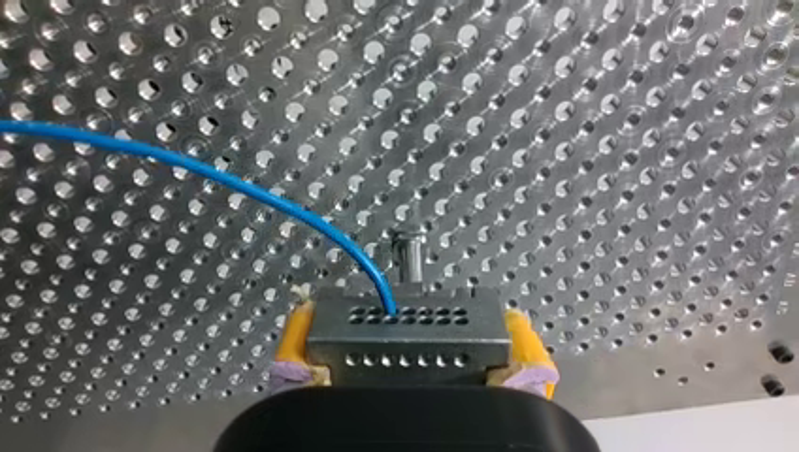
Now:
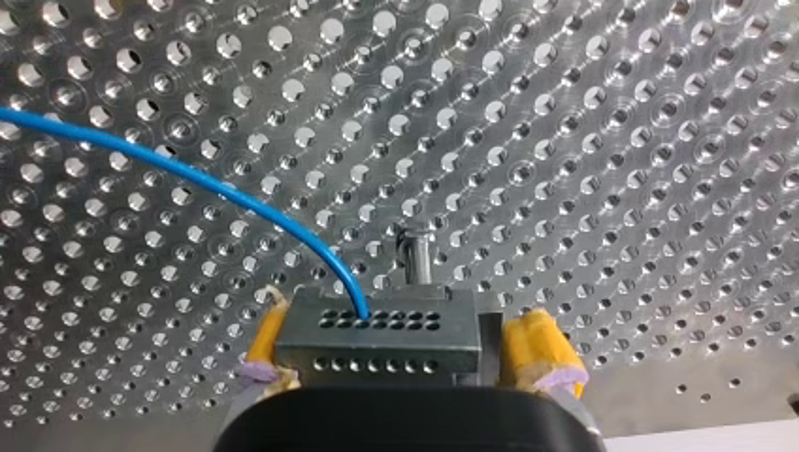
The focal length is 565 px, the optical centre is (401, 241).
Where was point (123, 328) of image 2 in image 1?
[147, 326]
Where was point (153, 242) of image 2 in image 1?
[173, 248]
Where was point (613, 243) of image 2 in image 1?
[588, 240]
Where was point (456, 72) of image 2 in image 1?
[440, 92]
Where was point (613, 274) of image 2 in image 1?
[589, 268]
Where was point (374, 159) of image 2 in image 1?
[368, 170]
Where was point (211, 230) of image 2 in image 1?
[224, 236]
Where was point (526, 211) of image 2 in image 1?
[507, 213]
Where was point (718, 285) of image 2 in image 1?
[688, 276]
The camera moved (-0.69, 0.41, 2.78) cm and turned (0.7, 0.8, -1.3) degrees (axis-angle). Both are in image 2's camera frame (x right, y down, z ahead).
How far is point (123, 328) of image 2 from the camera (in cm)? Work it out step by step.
In image 1: (147, 326)
Lens distortion: small
With the camera's turn undone = (147, 326) rotated by (-0.7, -0.8, 1.3) degrees = (135, 328)
Disparity in x = 135 − 123 = 12 px
Pixels from centre = 135 − 401 = -266 px
Depth = (focal length × move right − pixels from centre × move ahead) / disparity = (565 × (-0.69) − (-266) × 2.78) / 12 = (-389.85 − (-739.48)) / 12 = 349.63 / 12 = 29.1 cm
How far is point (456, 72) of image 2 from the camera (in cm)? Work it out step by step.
In image 1: (440, 92)
Lens distortion: small
With the camera's turn undone = (440, 92) rotated by (-0.7, -0.8, 1.3) degrees = (435, 100)
Disparity in y = 100 − 72 = 28 px
Pixels from centre = 100 − 241 = -141 px
Depth = (focal length × move down − pixels from centre × move ahead) / disparity = (565 × 0.41 − (-141) × 2.78) / 28 = (231.65 − (-391.98)) / 28 = 623.63 / 28 = 22.3 cm
